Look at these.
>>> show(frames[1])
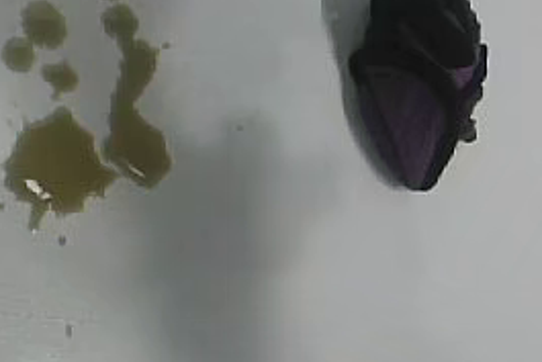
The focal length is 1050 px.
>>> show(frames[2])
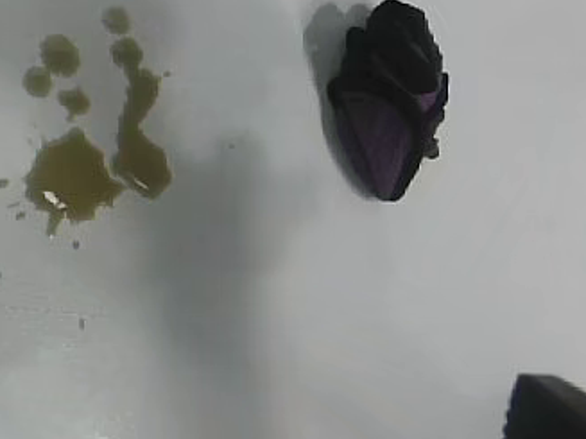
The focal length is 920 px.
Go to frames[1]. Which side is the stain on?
Left.
